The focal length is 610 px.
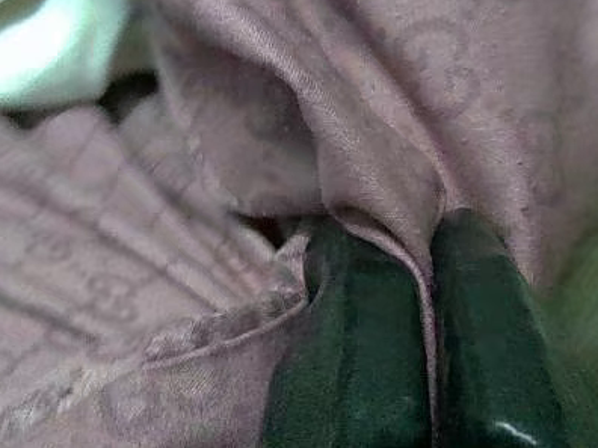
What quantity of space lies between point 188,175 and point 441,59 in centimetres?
6.3

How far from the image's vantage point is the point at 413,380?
2.45 inches

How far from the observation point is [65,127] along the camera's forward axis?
0.158 meters

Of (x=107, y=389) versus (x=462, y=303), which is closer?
(x=462, y=303)

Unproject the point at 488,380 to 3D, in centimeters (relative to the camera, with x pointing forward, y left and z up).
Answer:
(6.0, -1.9, -1.6)

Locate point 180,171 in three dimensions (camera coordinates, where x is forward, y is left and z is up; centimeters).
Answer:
(14.1, 2.6, 1.2)

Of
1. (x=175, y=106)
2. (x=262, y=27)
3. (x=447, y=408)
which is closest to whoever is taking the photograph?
(x=447, y=408)

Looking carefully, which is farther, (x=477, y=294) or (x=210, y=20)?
(x=210, y=20)

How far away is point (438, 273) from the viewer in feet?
0.250

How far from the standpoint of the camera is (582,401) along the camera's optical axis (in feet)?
0.194

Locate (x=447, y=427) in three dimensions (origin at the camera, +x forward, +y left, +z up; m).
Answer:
(0.063, -0.015, -0.021)

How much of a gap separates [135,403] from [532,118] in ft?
0.265

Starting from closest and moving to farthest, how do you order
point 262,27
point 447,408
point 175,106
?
1. point 447,408
2. point 262,27
3. point 175,106

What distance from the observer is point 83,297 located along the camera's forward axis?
0.123 m

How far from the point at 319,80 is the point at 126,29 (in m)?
0.080

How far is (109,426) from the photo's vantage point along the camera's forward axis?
3.86 inches

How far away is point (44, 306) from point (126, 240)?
0.065 feet

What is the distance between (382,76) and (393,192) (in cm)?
2.8

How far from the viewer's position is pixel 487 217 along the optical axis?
0.311ft

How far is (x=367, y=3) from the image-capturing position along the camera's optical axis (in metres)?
0.102

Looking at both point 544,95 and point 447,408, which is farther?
point 544,95

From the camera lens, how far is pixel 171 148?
0.479 feet
